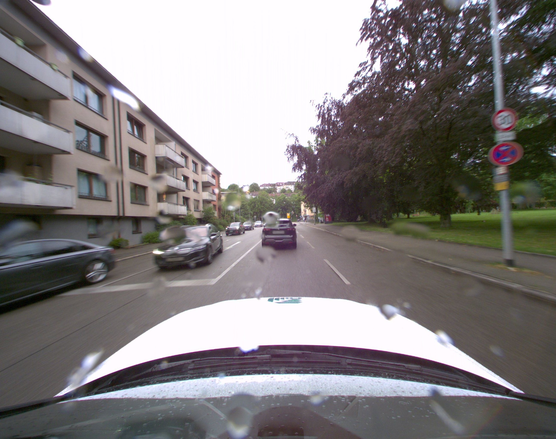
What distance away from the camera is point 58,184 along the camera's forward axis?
32.3 feet

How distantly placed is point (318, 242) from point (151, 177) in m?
16.4

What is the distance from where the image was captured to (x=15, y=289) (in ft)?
13.9

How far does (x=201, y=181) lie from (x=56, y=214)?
882 inches

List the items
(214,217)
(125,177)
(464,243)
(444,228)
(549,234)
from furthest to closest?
(214,217), (125,177), (444,228), (549,234), (464,243)

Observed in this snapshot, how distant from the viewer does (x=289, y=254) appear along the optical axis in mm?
9173

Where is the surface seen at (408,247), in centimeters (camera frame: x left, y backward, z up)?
(-562, -925, -130)

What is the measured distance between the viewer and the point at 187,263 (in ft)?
23.7

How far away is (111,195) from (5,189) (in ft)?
21.4

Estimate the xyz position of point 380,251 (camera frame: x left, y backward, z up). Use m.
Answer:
(-4.42, -9.30, -1.48)

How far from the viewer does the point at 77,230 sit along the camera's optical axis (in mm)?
12132

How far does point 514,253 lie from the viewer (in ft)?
22.1

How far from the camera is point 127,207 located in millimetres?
15827

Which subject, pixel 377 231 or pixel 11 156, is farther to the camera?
pixel 377 231

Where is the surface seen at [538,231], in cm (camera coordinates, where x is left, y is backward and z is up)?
(-1325, -1073, -66)

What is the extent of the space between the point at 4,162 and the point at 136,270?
9.16m

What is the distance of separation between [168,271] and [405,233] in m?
13.7

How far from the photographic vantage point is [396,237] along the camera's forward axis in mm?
13066

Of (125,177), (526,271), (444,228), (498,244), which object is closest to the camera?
(526,271)

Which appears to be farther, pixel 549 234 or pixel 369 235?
pixel 369 235

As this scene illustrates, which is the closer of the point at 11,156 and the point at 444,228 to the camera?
the point at 11,156

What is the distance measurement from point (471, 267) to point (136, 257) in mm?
14135

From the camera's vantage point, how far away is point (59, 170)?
35.5ft
